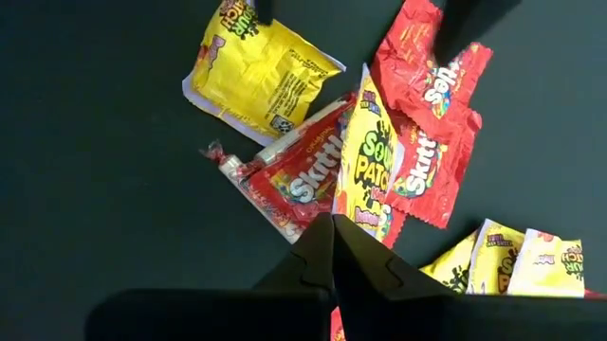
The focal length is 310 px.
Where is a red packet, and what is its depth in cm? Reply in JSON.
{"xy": [422, 88], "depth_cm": 19.6}
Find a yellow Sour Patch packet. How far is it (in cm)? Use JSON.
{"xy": [548, 266], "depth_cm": 20.5}
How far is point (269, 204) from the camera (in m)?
0.18
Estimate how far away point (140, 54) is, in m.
0.17
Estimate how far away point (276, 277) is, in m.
0.06
